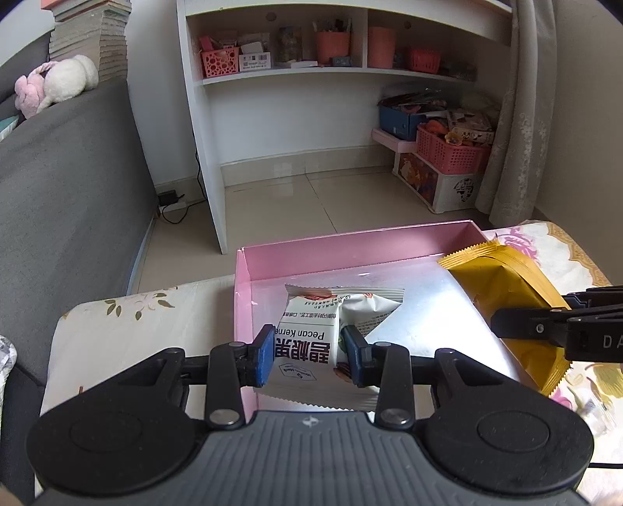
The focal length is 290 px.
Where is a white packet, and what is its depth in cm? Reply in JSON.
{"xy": [306, 375], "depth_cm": 13.4}
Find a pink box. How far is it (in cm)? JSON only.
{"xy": [280, 262], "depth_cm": 28.0}
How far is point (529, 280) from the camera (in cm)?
14.0
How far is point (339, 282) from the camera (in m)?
0.28
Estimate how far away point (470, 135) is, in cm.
71.8
